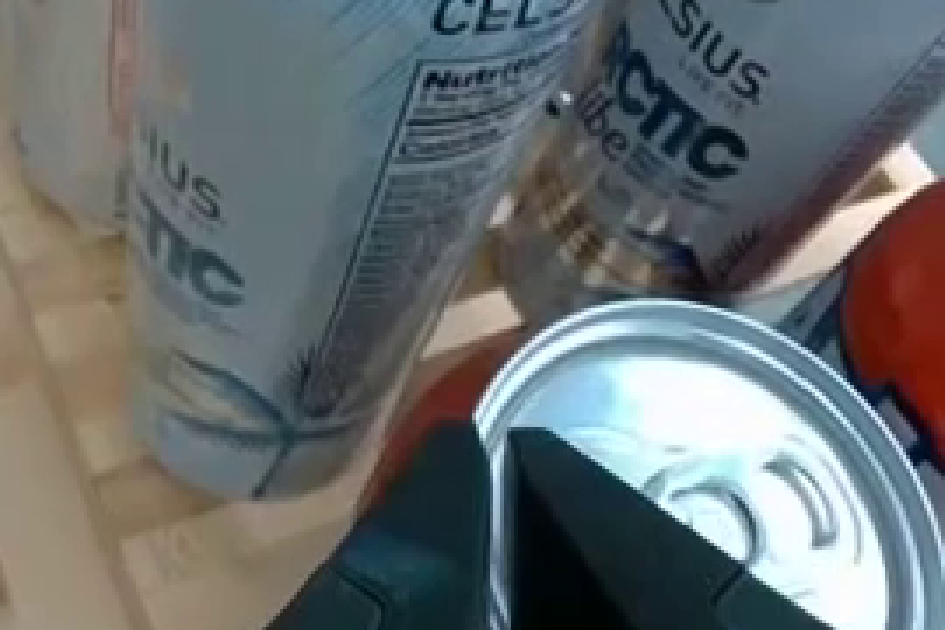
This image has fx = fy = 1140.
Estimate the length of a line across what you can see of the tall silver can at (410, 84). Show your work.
Real span ≈ 5.1 cm
Opposite edges: (143, 74), (555, 90)
Span in the image = sqrt((555 - 143)^2 + (90 - 74)^2) = 412 px
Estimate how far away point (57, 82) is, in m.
0.218
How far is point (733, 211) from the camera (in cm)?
20.8
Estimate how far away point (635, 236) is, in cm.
22.5
